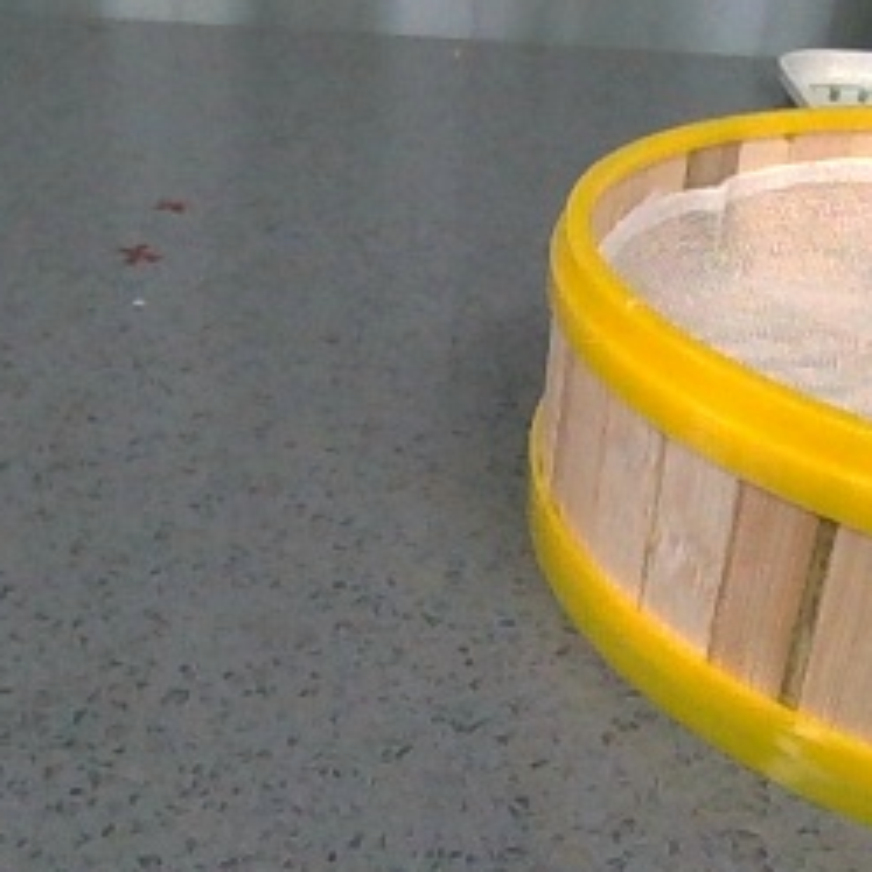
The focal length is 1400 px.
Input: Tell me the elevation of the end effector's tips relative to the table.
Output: The drop is 8.6 centimeters.
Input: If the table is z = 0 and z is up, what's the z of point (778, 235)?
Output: It's 4.0 centimeters up.
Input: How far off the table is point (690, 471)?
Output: It's 4.8 centimeters up.
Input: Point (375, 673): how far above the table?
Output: It's 0.0 centimeters up.
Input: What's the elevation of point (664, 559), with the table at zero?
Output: Its height is 2.9 centimeters.
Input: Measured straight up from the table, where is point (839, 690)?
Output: Its height is 2.3 centimeters.
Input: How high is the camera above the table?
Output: The camera is at 15.7 centimeters.
